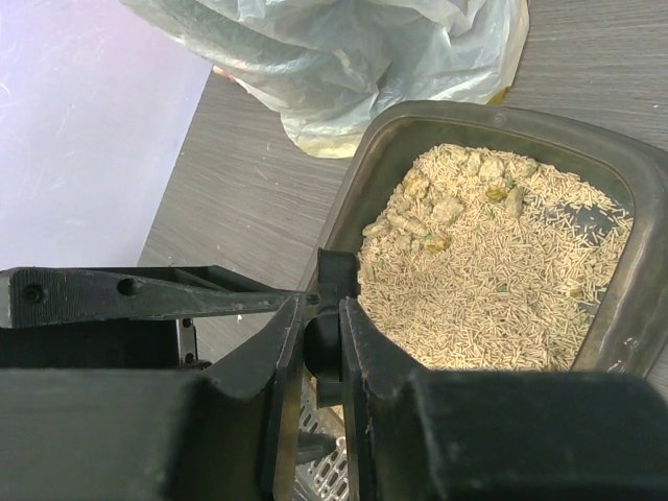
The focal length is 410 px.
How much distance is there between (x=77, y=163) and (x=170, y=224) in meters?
0.182

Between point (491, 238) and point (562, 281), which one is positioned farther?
point (491, 238)

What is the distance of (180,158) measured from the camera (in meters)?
0.743

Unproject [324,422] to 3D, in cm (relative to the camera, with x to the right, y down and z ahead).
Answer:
(-0.4, 14.2, 34.8)

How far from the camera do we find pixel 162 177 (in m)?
0.786

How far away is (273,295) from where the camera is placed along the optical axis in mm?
178

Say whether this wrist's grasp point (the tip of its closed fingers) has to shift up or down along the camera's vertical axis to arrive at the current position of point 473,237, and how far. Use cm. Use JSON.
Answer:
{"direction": "up", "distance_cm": 3.4}

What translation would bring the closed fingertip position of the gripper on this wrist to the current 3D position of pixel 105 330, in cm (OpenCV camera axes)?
(-9.7, 1.6, 3.2)

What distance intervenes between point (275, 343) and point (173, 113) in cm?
79.0

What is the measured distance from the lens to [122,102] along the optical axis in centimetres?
70.8

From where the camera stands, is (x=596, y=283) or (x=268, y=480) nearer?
(x=268, y=480)

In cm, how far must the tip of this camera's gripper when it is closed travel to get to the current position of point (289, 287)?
36.1

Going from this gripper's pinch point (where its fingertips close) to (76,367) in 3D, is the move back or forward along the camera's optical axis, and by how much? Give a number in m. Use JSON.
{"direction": "forward", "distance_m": 0.022}

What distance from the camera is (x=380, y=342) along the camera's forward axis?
3.83 inches

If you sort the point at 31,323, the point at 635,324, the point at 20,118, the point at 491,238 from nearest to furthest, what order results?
the point at 31,323, the point at 635,324, the point at 491,238, the point at 20,118

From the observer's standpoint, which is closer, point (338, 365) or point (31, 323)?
point (338, 365)

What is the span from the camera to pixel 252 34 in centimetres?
32.1

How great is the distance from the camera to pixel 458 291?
1.172 ft

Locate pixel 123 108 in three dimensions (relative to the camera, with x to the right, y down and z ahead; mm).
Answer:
(-358, -258, 711)

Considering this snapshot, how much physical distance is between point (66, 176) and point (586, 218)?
0.743 metres

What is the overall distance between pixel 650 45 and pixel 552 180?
0.124m

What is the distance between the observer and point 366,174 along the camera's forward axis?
370 mm

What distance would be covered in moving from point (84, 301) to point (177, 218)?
0.573m

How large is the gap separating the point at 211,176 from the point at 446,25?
44.5 centimetres

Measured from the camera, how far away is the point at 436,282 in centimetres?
37.3

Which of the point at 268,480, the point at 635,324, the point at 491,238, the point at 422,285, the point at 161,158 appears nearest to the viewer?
the point at 268,480

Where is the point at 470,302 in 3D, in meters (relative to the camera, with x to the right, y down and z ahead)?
(0.121, 0.040, 0.349)
